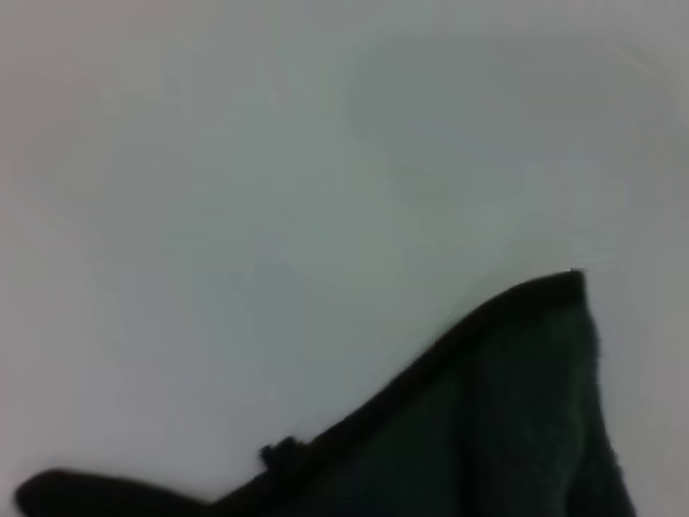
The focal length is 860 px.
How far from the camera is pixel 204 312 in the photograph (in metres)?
0.229

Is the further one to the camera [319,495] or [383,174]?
[383,174]

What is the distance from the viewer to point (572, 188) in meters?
0.255

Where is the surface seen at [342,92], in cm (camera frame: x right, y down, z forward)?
(-0.1, -5.1, 26.5)

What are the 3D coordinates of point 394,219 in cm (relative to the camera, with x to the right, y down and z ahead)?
(1.4, -1.1, 24.6)

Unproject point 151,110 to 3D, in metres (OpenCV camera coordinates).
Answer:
(-0.058, -0.044, 0.258)

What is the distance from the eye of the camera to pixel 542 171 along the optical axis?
257 millimetres

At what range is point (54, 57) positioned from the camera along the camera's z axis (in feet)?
0.869

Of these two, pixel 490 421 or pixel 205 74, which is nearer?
pixel 490 421

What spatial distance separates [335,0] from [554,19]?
0.072 metres

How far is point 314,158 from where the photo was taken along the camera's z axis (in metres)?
0.254

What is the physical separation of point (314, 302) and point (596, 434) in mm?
80

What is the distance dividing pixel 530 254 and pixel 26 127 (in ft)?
0.494

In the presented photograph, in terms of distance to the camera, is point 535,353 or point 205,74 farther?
point 205,74

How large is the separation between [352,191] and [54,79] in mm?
97

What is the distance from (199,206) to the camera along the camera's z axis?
24.4 cm

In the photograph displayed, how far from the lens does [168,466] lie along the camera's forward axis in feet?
0.690

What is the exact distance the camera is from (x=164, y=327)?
227mm

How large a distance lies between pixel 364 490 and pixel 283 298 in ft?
0.182

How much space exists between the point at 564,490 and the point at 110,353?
11.9 centimetres

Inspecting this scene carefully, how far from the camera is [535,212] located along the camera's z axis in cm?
25.0
